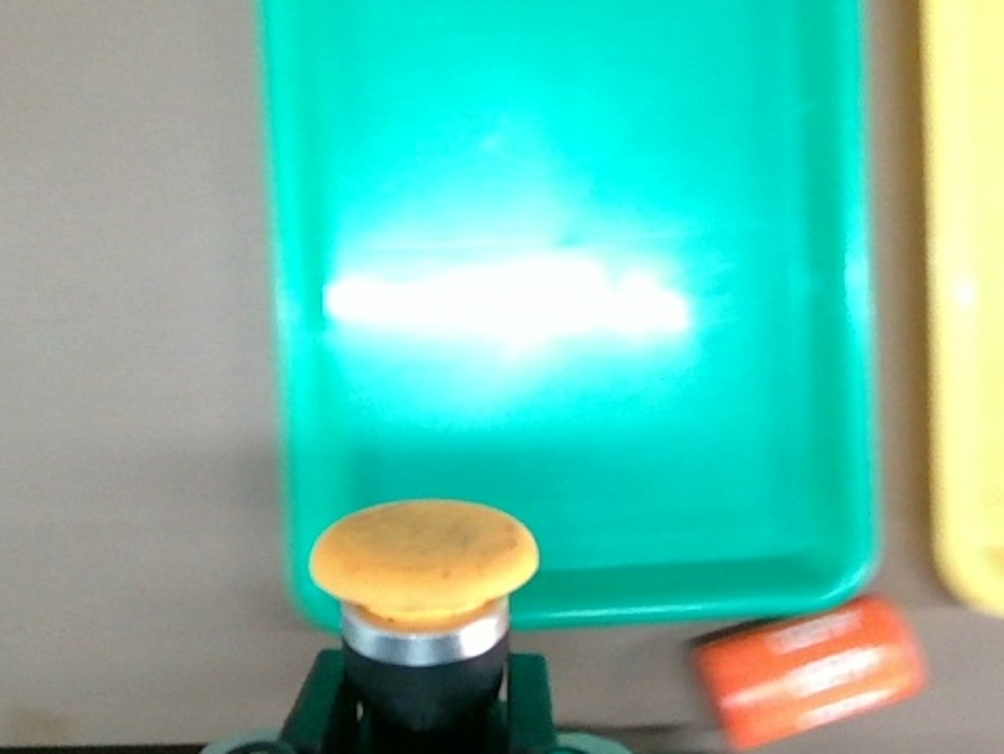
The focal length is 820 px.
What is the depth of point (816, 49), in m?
0.356
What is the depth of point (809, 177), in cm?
36.3
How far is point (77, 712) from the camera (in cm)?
37.4
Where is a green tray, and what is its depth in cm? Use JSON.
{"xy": [559, 298], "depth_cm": 36.9}
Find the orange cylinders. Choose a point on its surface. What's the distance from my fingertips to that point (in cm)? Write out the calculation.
Where the fingertips would meet: at (435, 704), depth ≈ 16.4 cm
Orange cylinders: at (807, 670), depth ≈ 34.5 cm
Forward = object depth − fingertip depth = 34.5 − 16.4 = 18.1 cm
Right of the fingertips ≈ 14.5 cm
Down from the fingertips ≈ 5.2 cm
Total distance = √(forward² + right² + down²) = √(18.1² + 14.5² + 5.2²) = 23.8 cm
